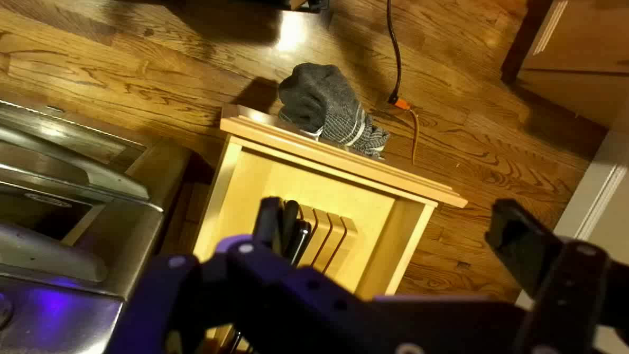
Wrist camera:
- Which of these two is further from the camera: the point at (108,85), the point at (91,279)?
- The point at (108,85)
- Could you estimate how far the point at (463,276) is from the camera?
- About 1.61m
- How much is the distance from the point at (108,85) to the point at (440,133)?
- About 1.11m
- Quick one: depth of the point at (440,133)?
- About 1.42m
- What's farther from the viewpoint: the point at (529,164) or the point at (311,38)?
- The point at (529,164)
